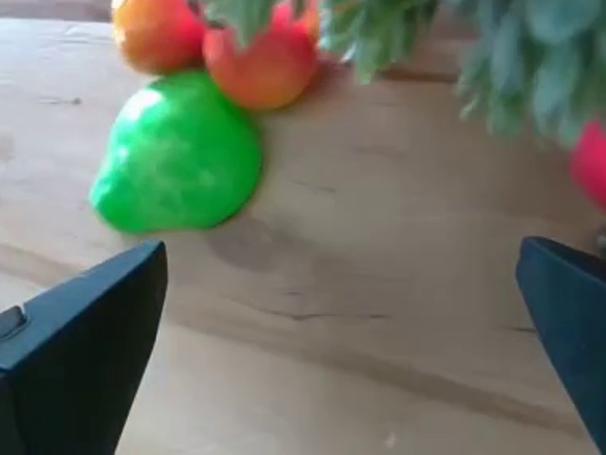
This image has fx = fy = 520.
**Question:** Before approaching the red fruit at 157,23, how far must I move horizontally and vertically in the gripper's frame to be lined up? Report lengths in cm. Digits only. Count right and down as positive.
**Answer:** (-5.3, -4.2)

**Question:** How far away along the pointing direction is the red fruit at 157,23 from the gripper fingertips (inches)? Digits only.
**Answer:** 2.3

